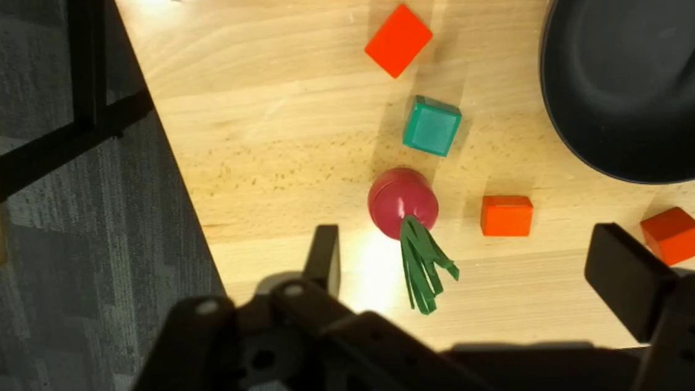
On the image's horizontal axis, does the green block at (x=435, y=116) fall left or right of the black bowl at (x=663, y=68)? left
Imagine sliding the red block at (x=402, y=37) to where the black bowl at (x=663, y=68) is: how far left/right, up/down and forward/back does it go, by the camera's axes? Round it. 0.18 m to the right, 0.01 m down, 0.04 m forward
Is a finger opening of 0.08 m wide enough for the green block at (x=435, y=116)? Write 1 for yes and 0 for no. 1
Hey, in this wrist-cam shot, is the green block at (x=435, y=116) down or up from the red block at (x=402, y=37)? down
